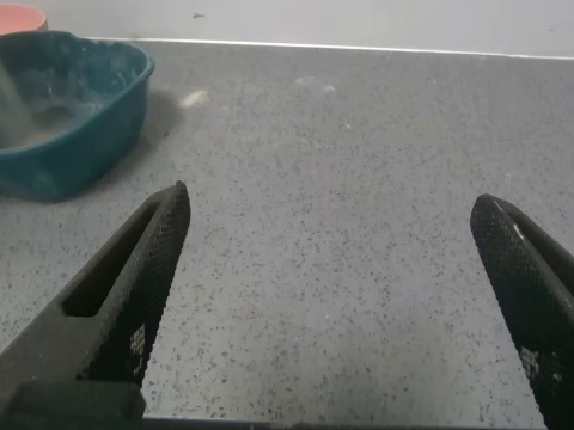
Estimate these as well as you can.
Q: Which is the more faraway one, the spot at <223, 136> or the teal dish?
A: spot at <223, 136>
Q: Estimate the true distance between the spot at <533, 104> and the spot at <172, 47>. Answer in meters. Roughly is fine. Leave out the unit.
A: 0.53
